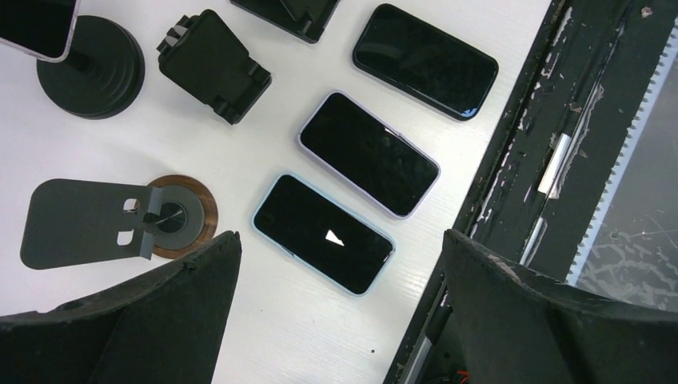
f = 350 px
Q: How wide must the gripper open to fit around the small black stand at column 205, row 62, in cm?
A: Something like 6.6 centimetres.
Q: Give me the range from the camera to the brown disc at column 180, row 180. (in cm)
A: 38.2 centimetres.
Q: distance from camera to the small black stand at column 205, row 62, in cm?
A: 30.9 centimetres from the camera.
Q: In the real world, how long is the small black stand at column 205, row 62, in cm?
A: Somewhere around 11.0 centimetres.
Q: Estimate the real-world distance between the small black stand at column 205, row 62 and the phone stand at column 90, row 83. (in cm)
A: Somewhere around 16.3 centimetres.
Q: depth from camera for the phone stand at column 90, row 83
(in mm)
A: Estimated at 371 millimetres.
